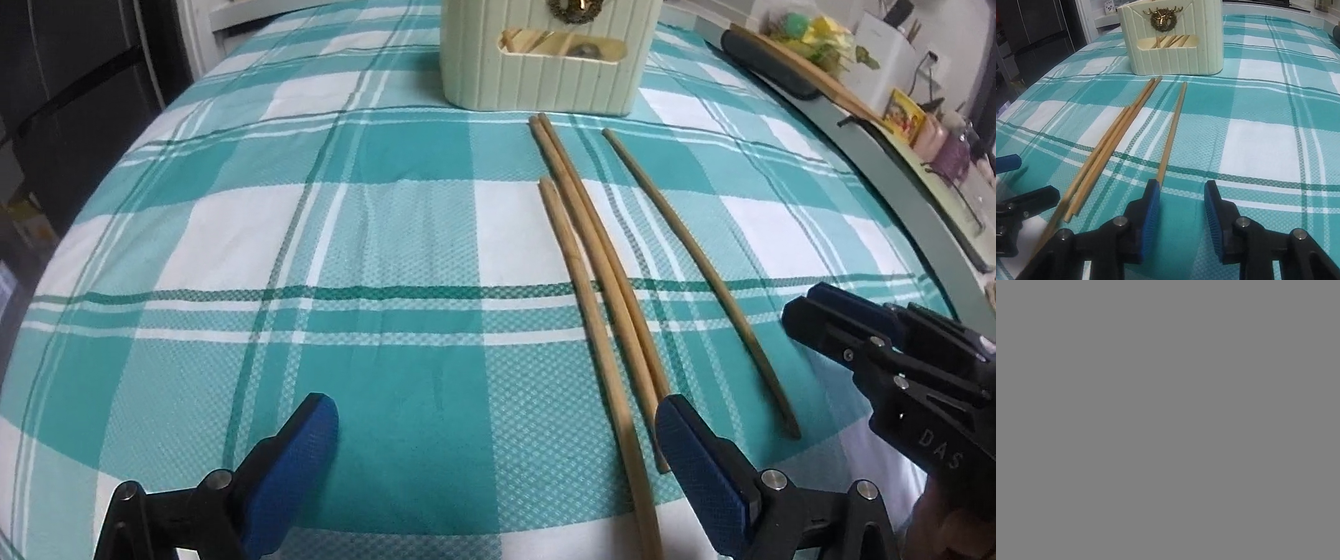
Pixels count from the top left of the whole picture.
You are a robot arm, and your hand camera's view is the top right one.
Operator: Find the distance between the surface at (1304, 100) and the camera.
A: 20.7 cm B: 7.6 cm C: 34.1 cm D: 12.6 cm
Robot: A
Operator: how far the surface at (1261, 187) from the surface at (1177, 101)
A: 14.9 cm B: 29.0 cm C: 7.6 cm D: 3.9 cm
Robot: A
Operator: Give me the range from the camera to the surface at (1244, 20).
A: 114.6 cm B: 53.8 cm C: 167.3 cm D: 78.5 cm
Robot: B
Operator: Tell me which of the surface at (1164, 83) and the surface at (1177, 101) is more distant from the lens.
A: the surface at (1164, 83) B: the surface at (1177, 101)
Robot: A
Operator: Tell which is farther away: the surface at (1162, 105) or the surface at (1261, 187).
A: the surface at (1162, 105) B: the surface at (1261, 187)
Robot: A
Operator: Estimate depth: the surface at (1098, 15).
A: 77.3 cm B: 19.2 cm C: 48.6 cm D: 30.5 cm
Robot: A
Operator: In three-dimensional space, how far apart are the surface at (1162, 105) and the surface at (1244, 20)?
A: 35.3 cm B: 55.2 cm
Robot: B
